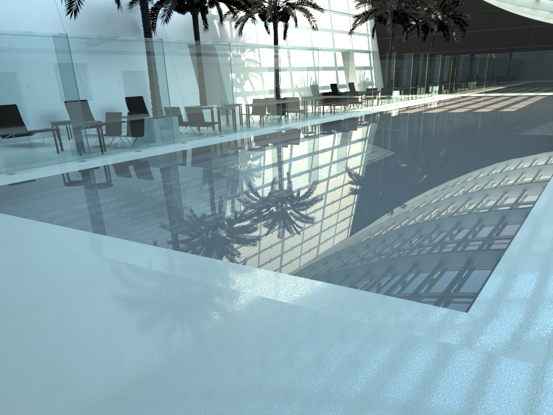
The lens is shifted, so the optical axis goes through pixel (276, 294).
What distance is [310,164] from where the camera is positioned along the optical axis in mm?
9760

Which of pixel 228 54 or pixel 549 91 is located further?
pixel 549 91

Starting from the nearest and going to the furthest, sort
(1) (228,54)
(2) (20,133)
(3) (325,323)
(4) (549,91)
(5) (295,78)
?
(3) (325,323), (2) (20,133), (1) (228,54), (5) (295,78), (4) (549,91)

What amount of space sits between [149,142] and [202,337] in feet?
35.8

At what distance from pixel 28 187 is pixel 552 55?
3546 centimetres

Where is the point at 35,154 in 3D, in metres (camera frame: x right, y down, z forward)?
(-5.24, -3.07, 10.25)

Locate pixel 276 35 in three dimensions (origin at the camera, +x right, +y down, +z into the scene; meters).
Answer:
(0.01, -12.84, 23.34)

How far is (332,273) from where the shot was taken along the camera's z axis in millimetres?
4297

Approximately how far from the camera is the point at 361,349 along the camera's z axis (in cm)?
300

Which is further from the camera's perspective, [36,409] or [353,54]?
[353,54]

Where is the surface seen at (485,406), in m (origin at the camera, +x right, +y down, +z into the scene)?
(1.09, 0.58, 2.46)

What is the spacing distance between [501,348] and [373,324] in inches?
32.4

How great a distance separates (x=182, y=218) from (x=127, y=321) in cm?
299

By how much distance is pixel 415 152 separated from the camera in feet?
34.9

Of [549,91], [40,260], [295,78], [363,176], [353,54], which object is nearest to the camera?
[40,260]

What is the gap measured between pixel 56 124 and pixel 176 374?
9.79 meters

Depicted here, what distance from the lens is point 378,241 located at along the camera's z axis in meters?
5.07

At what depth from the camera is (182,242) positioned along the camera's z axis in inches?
208

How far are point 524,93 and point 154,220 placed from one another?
117 ft

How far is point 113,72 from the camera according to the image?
37.4ft

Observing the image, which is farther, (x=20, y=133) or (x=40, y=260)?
(x=20, y=133)

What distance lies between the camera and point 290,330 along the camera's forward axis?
326 centimetres

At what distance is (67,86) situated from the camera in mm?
10527
